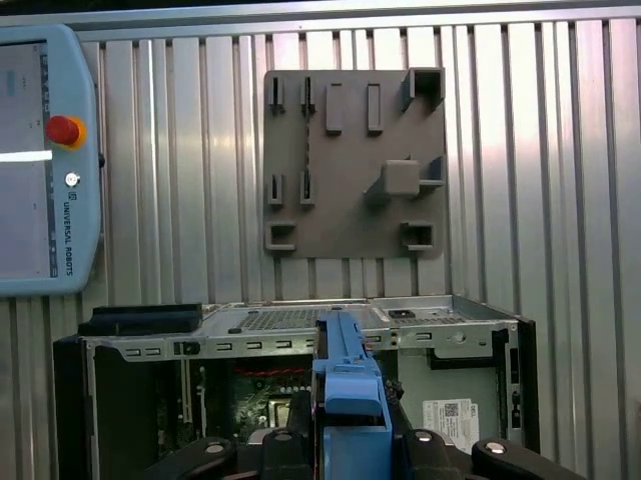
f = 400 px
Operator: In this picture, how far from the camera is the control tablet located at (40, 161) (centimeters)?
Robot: 42.6 centimeters
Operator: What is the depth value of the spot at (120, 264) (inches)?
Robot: 18.1 inches
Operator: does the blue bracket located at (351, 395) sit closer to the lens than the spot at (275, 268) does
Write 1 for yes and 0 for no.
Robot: 1
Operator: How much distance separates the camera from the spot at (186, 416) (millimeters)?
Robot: 436 millimeters
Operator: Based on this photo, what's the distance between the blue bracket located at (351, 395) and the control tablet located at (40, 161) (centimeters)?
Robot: 45.4 centimeters
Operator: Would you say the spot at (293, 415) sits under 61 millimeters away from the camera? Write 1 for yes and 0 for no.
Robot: 0
